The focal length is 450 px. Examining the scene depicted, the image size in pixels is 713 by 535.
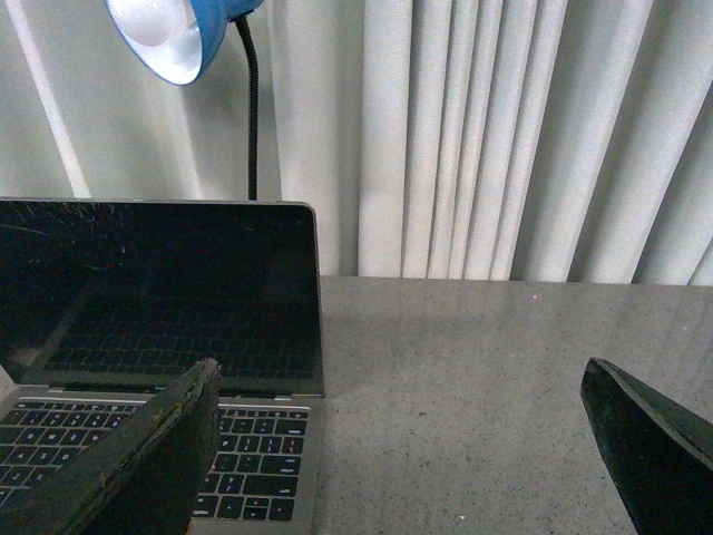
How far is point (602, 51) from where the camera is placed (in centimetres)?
47.4

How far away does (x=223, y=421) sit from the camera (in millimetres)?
403

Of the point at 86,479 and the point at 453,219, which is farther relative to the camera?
the point at 453,219

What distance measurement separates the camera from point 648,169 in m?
0.536

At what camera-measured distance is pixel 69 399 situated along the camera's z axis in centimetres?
42.8

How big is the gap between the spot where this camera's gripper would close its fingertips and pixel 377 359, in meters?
0.391

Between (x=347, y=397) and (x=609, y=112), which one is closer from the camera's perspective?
(x=347, y=397)

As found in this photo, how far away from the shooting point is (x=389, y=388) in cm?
44.8

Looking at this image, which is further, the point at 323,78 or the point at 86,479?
the point at 323,78

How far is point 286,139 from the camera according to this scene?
53.3cm

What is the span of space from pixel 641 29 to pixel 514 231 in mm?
251

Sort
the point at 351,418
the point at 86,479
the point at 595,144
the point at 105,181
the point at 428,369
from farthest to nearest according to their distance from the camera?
the point at 105,181
the point at 595,144
the point at 428,369
the point at 351,418
the point at 86,479

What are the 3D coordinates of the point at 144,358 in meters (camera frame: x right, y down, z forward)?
(-0.191, 0.077, 0.397)

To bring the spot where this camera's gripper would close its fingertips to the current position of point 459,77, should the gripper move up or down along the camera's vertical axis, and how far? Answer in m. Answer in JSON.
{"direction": "up", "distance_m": 0.232}

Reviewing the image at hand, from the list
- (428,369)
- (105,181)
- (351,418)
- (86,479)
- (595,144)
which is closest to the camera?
(86,479)

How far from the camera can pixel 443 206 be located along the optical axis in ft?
1.855

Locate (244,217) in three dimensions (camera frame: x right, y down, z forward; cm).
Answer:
(-7.7, -3.8, 30.6)

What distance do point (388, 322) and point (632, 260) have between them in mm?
358

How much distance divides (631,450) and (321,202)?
524 mm

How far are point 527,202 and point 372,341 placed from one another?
287 millimetres

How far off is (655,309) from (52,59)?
2.559 feet

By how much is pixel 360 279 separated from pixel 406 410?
24.4 centimetres

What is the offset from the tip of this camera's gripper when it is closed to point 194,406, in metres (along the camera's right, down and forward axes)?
(-0.039, 0.003, -0.016)

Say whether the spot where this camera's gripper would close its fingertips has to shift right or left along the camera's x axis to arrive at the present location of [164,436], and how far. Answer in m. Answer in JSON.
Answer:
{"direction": "left", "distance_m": 0.041}

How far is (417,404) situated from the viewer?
0.431m

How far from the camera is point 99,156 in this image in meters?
0.558

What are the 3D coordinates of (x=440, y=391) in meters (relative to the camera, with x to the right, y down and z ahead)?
(0.084, 0.119, 0.444)
